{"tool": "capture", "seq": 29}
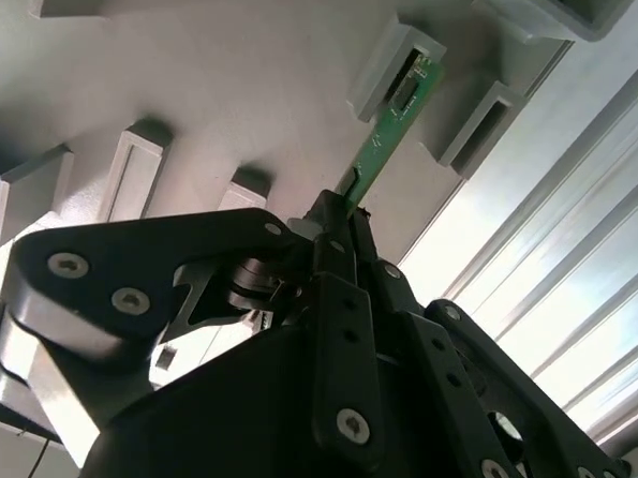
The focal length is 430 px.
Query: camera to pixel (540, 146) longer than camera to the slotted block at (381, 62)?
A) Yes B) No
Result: A)
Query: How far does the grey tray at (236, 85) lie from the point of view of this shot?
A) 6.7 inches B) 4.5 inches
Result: A)
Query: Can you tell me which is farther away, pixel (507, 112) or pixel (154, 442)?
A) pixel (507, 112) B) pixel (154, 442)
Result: A)
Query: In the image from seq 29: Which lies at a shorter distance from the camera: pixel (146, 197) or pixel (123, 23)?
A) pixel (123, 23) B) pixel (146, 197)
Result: A)
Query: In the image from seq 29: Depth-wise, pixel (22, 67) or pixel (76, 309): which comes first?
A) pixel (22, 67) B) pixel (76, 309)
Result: B)
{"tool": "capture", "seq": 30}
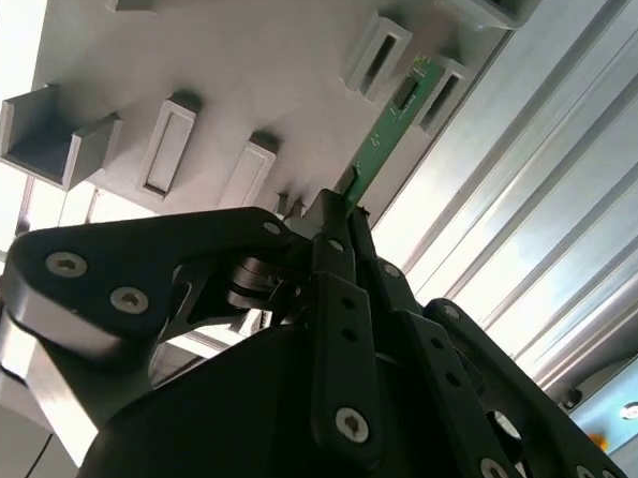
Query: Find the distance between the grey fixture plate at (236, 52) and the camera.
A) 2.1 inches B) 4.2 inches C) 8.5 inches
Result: C)
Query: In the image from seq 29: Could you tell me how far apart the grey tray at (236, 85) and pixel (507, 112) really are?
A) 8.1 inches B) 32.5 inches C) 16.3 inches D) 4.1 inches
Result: D)
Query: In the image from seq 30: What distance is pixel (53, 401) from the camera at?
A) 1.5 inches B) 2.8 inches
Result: B)
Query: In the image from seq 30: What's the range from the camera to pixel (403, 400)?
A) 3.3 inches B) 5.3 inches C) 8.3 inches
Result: A)
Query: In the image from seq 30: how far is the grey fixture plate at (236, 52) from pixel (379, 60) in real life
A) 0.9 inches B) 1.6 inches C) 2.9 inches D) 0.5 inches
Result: C)
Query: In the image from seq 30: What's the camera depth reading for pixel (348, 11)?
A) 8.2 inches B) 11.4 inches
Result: A)
